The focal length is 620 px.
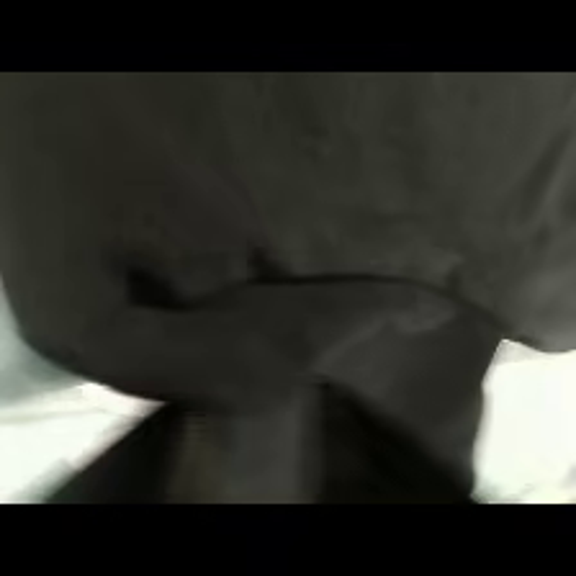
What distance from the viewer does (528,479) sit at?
0.392 metres

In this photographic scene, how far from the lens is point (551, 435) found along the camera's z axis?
0.375m

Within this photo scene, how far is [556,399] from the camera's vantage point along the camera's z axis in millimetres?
349
